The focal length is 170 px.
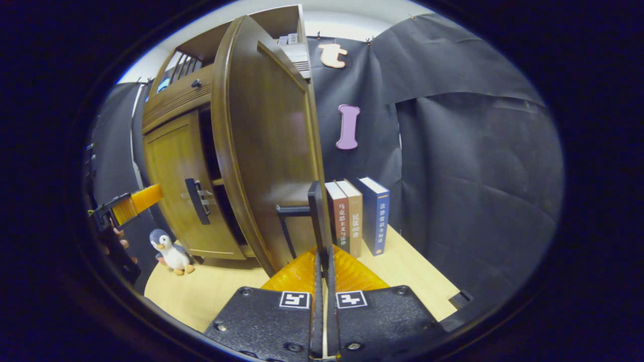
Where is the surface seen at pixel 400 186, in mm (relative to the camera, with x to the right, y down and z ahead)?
(572, 12, 1092)

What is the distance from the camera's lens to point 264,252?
12.2 centimetres

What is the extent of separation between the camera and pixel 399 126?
37.47 inches

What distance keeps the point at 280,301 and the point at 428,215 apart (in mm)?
960

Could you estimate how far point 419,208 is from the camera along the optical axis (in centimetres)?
86.3

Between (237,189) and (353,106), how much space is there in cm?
105.3

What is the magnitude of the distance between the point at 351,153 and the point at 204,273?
1133 mm

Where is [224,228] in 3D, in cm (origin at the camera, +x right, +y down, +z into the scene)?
(-29.1, 14.6, 39.3)

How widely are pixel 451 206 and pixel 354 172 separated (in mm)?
683

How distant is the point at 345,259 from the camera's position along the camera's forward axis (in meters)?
0.112

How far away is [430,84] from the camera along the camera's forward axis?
0.474 metres

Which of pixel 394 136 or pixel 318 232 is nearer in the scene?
pixel 318 232

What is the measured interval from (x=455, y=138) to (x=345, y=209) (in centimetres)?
57.7

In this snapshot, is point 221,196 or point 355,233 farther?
point 355,233

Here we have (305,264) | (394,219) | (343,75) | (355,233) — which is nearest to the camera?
(305,264)

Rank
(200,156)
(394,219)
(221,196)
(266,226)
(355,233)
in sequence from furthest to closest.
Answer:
(394,219), (355,233), (221,196), (200,156), (266,226)

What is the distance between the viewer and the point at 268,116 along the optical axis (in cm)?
14.1

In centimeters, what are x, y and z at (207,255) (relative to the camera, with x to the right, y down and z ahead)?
(-42.7, 29.6, 42.2)

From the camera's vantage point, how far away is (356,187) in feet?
1.915

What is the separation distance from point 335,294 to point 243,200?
0.298ft

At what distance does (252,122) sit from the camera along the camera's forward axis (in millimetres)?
114

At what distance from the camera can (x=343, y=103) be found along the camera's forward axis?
3.024 ft
